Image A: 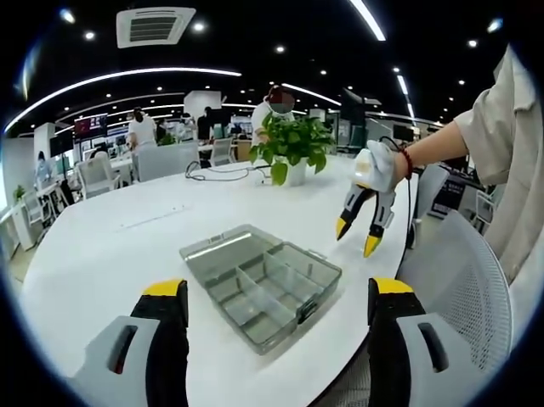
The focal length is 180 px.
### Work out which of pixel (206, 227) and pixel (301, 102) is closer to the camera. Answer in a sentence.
Pixel (206, 227) is closer.

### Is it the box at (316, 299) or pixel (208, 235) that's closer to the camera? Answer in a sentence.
I'd say the box at (316, 299).

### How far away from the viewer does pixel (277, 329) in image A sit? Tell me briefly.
18.8 cm from the camera.

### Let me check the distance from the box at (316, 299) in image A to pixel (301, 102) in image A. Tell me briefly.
About 603.8 cm.

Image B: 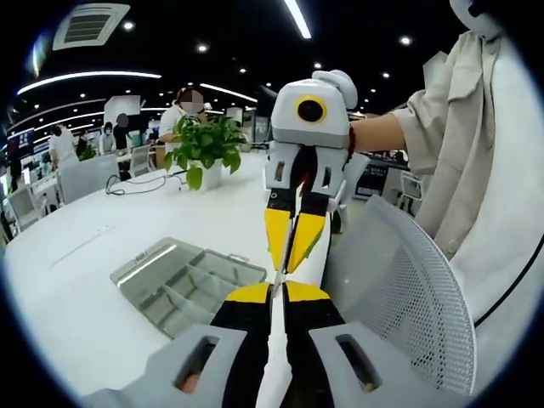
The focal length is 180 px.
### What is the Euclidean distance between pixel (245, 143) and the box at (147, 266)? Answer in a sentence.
They're about 59.2 cm apart.

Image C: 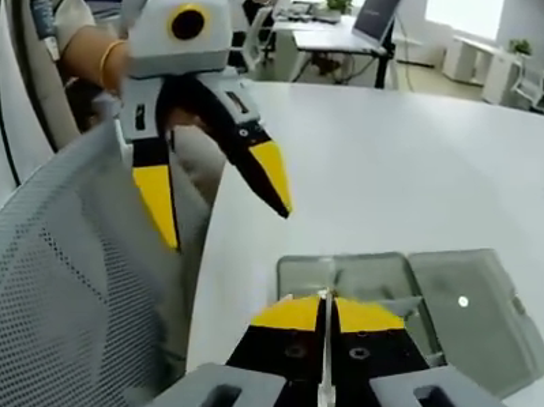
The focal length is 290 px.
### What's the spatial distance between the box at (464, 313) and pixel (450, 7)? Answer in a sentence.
It's about 531.6 cm.

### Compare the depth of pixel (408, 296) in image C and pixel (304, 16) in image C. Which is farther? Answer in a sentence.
My answer is pixel (304, 16) in image C.

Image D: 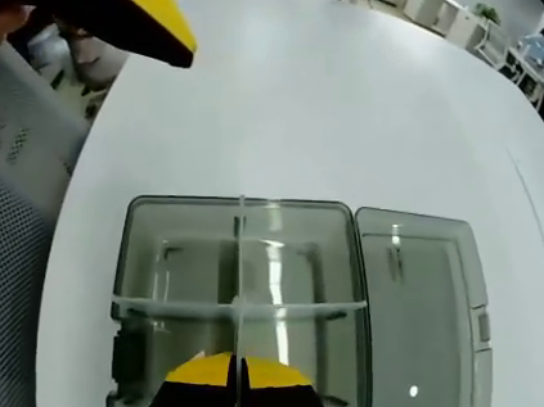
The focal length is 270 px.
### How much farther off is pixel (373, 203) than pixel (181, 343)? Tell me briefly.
Roughly 7.1 cm.

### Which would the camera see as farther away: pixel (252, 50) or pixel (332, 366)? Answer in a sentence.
Pixel (252, 50) is more distant.

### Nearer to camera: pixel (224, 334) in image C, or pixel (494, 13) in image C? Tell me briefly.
Closer: pixel (224, 334) in image C

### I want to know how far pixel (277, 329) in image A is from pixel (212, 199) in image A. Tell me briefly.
Approximately 51.0 cm.

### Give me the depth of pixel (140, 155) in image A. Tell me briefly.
Roughly 88.0 cm from the viewpoint.

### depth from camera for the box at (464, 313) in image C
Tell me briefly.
Depth: 20.1 cm.

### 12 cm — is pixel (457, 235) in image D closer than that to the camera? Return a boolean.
false

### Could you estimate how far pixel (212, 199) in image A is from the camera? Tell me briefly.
Close to 60.9 cm.

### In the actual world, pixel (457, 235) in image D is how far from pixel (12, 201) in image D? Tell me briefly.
Close to 33.4 cm.

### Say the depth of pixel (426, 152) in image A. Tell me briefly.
23.5 cm or so.

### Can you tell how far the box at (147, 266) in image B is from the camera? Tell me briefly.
Maybe 23.6 cm.

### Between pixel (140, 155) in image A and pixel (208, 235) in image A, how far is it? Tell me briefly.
Roughly 94.4 cm in a straight line.

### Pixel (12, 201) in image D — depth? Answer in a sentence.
The camera is 13.5 cm from pixel (12, 201) in image D.

